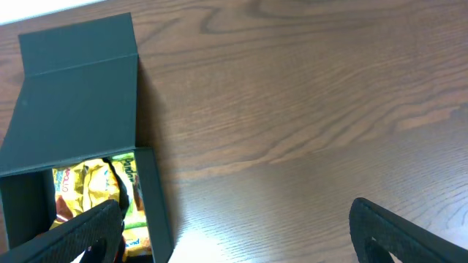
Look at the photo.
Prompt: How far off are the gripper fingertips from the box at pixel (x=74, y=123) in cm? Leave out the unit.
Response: 35.3

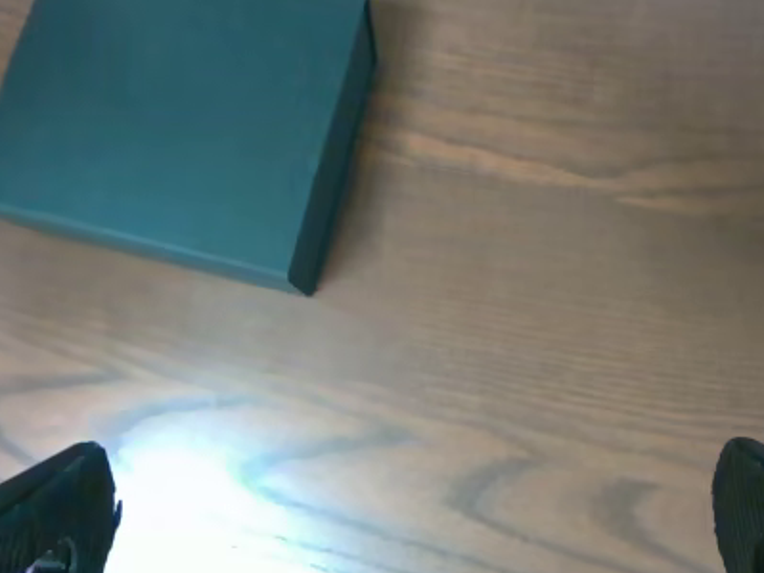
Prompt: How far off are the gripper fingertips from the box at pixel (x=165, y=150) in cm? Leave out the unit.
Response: 31.2

